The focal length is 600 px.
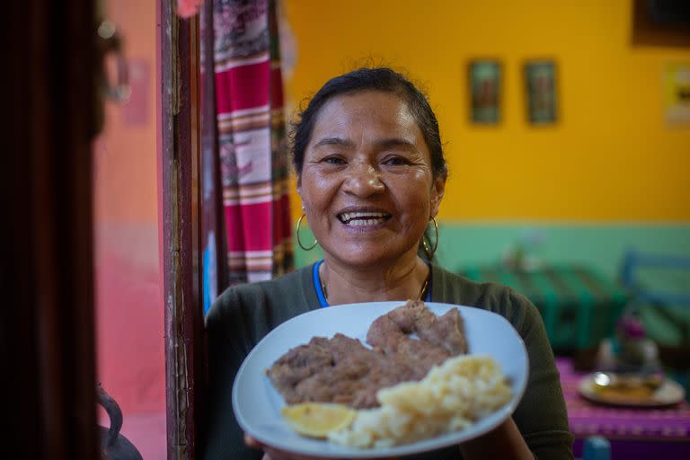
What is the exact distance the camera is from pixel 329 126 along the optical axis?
1.33m

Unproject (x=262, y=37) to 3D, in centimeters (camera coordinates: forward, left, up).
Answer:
(195, 27, 63)

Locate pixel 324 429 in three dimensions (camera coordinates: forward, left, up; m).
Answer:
(0.87, 0.03, -0.29)

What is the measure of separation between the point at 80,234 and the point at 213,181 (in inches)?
53.1

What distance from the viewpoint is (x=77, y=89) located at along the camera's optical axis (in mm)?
617

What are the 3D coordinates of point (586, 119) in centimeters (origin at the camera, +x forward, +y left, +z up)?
(528, -214, 98)

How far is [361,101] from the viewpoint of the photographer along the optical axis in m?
1.31

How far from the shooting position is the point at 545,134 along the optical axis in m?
5.31

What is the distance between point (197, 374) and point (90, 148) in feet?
2.39

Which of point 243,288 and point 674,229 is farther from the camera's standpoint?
point 674,229

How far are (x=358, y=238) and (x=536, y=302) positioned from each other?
3376 millimetres

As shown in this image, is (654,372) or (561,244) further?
(561,244)

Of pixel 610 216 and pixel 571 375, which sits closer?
pixel 571 375

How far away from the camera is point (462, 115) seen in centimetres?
532

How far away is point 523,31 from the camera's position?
5.25m

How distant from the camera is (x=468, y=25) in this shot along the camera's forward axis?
527 centimetres

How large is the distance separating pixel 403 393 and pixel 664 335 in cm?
532

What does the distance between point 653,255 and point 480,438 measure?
481 cm

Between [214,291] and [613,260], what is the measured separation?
14.4 feet

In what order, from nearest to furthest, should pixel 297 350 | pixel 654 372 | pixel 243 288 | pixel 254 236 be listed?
pixel 297 350, pixel 243 288, pixel 254 236, pixel 654 372

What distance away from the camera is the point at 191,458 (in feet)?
3.92

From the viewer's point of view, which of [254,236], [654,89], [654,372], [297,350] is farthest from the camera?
[654,89]

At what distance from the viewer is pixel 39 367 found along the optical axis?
1.94 feet
